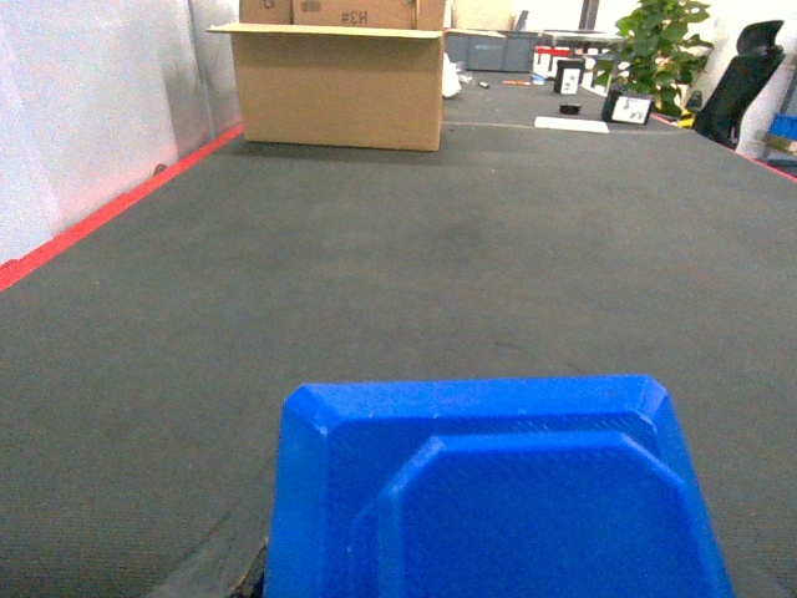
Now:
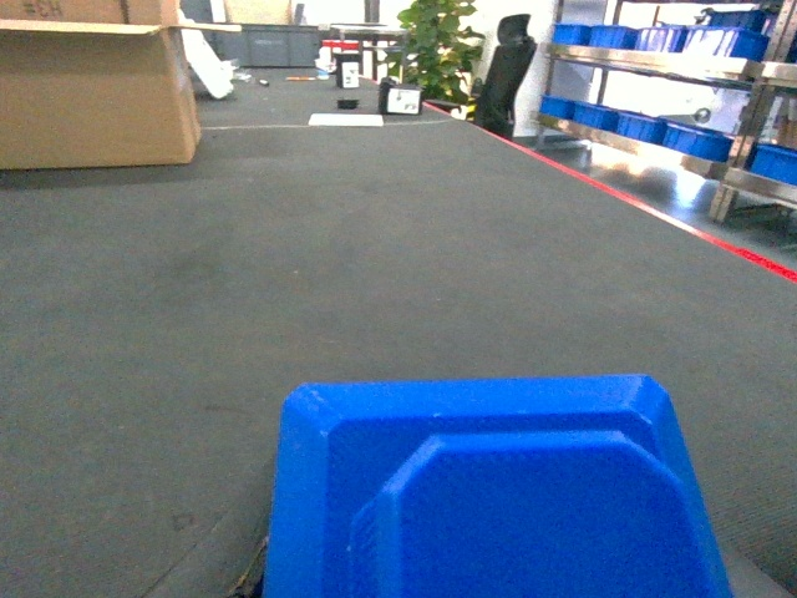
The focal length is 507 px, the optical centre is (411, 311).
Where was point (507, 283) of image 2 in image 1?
[763, 292]
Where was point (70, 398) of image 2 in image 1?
[392, 315]
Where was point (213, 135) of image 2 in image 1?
[450, 128]
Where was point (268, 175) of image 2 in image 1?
[507, 167]
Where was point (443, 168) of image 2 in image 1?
[679, 178]
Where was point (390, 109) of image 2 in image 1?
[615, 116]
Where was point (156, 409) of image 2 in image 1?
[459, 335]
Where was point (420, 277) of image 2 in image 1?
[669, 273]
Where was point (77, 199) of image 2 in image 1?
[356, 172]
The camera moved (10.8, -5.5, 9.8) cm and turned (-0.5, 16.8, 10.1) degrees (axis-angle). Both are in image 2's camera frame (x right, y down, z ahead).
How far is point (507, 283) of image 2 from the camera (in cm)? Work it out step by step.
In image 1: (763, 292)
Lens distortion: small
Corrected for the turn = (763, 292) rotated by (0.5, -16.8, -10.1) degrees = (569, 249)
Shift in x = 569 - 507 = 62 px
Pixels from centre = 569 - 411 = 158 px
Depth = (focal length * move right - pixels from centre * move ahead) / shift = (507 * 10.8 - 158 * 9.8) / 62 = (5475.6 - 1548.4) / 62 = 3927.2 / 62 = 63.3 cm
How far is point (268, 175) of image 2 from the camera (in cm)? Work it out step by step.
In image 1: (507, 167)
Lens distortion: small
Corrected for the turn = (507, 167) rotated by (0.5, -16.8, -10.1) degrees = (331, 161)
Shift in x = 331 - 268 = 63 px
Pixels from centre = 331 - 411 = -80 px
Depth = (focal length * move right - pixels from centre * move ahead) / shift = (507 * 10.8 - (-80) * 9.8) / 63 = (5475.6 - (-784)) / 63 = 6259.6 / 63 = 99.4 cm
